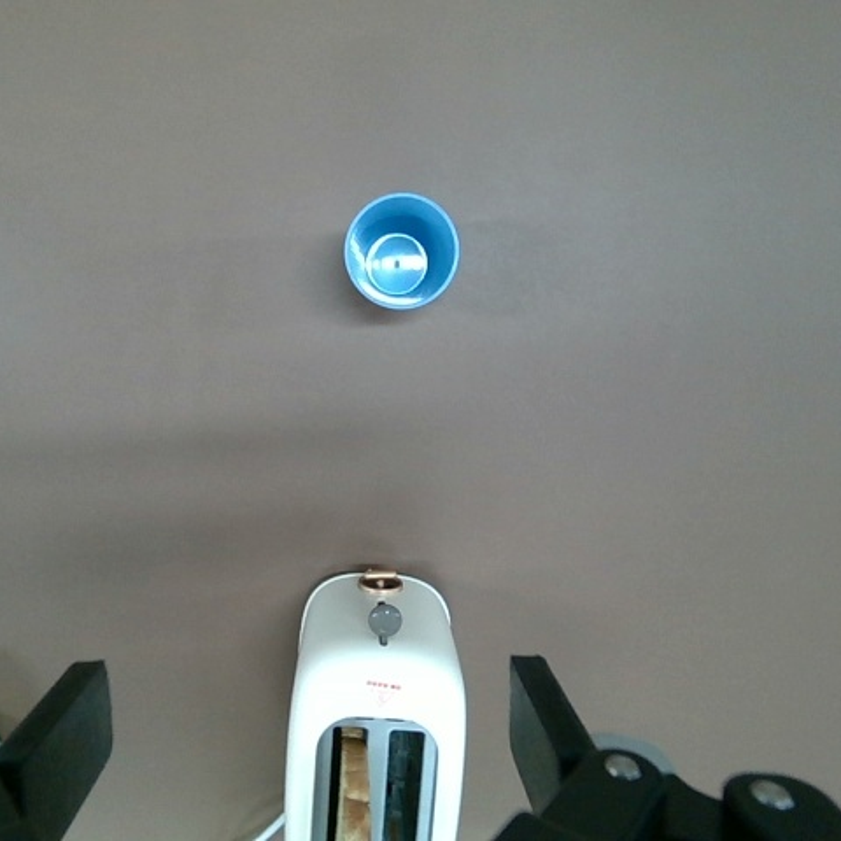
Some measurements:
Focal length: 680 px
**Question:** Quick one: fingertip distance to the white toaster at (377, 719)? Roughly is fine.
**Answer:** 36 cm

